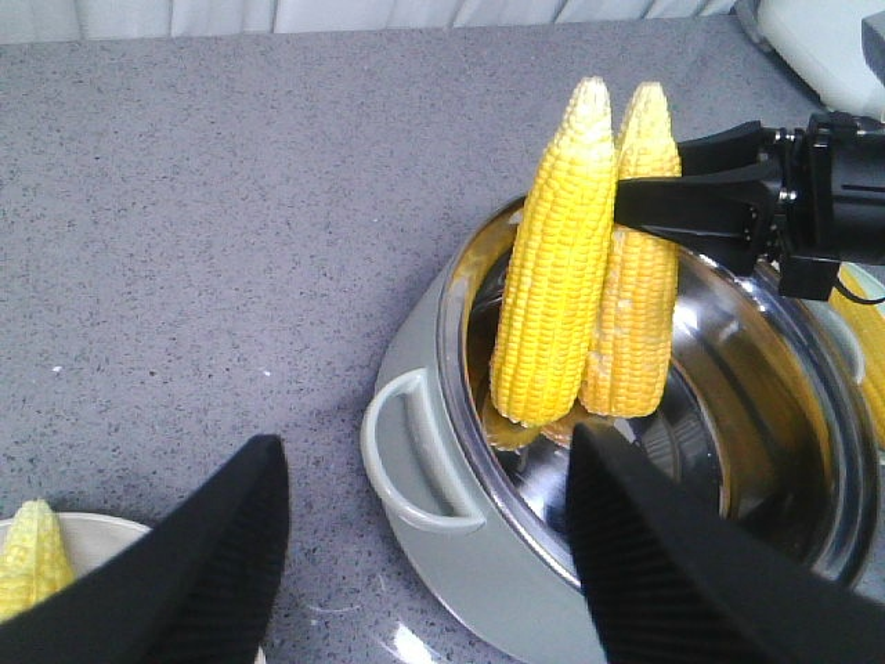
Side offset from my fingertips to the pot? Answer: About 19.8 cm to the right, I think.
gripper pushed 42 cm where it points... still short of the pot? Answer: No.
